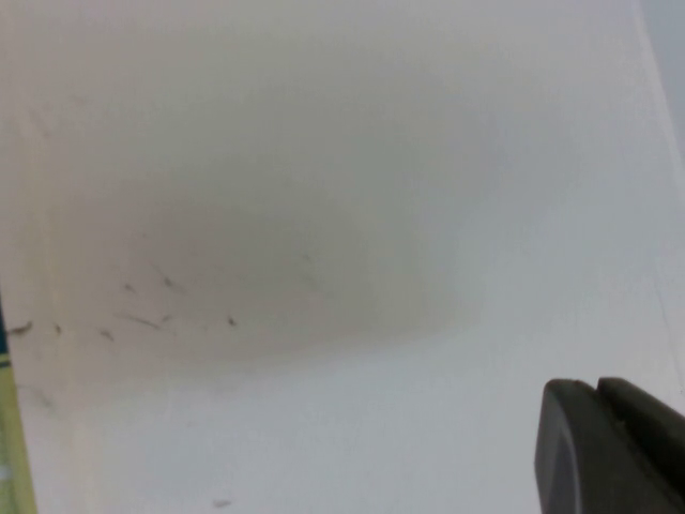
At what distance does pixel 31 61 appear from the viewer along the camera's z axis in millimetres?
168

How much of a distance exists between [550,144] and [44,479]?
18.5 centimetres

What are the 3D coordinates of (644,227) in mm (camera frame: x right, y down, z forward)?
(110, -14, 235)

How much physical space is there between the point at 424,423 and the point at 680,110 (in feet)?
0.542

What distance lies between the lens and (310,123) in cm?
18.7

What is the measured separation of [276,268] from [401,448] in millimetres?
62

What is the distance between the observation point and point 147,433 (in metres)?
0.161

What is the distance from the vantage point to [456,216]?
0.205 meters

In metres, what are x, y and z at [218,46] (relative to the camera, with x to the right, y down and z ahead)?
(-0.033, -0.061, 0.181)

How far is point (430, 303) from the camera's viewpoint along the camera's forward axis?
0.643 ft

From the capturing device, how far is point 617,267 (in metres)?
0.227

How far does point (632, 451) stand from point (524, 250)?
134mm

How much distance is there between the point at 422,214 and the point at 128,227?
0.087 m

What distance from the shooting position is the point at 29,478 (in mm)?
152

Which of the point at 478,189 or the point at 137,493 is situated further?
the point at 478,189

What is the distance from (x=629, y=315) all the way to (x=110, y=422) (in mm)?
170

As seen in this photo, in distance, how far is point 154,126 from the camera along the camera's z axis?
0.174 m

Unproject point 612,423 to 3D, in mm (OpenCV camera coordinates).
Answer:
(39, 23, 93)

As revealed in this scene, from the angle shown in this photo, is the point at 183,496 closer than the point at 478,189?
Yes

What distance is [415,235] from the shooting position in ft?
0.649
